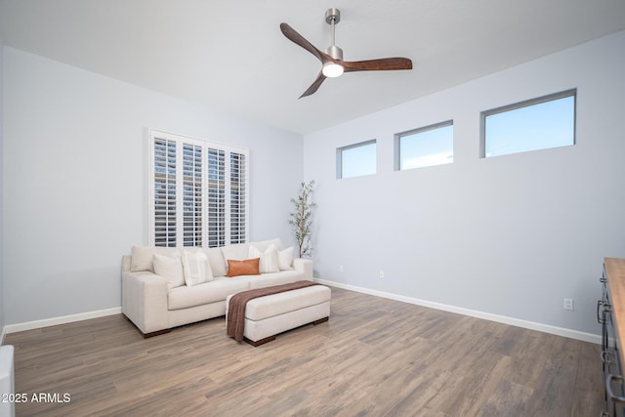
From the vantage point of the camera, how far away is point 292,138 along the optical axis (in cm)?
621

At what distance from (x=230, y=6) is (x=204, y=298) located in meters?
3.08

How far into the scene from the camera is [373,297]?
4777 millimetres

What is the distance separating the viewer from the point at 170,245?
14.3ft

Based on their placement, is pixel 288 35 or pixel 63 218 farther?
pixel 63 218

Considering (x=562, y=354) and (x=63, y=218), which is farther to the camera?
(x=63, y=218)

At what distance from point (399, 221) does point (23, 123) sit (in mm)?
5011

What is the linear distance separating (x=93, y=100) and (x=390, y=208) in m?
4.47

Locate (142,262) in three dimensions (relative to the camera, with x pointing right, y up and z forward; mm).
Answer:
(-2205, -695, 3740)

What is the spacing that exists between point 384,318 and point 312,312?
0.99m

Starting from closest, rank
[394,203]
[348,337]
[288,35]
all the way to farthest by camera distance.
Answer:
1. [288,35]
2. [348,337]
3. [394,203]

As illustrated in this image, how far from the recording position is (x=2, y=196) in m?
3.16

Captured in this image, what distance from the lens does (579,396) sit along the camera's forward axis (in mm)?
2080

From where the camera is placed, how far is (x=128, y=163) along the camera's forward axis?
402 cm

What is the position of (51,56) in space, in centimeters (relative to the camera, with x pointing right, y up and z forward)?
(-306, 178, 338)

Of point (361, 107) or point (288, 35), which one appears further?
point (361, 107)

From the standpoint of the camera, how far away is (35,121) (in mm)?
3381

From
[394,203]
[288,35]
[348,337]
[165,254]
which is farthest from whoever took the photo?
[394,203]

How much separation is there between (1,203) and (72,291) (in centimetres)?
124

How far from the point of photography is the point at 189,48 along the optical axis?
10.4 ft

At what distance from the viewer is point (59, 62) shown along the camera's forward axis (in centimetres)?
351

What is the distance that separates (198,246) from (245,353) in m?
2.32

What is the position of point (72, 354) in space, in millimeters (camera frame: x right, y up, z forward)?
(-2237, -1367, 2697)
